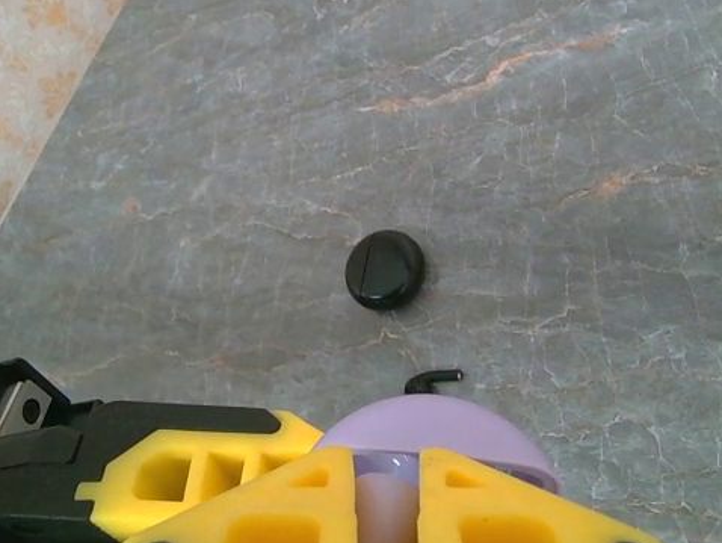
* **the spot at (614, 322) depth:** 11.5 inches
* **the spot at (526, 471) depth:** 4.0 inches
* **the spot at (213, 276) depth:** 17.0 inches
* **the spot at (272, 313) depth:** 15.5 inches
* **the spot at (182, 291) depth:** 17.4 inches
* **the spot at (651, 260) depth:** 11.5 inches
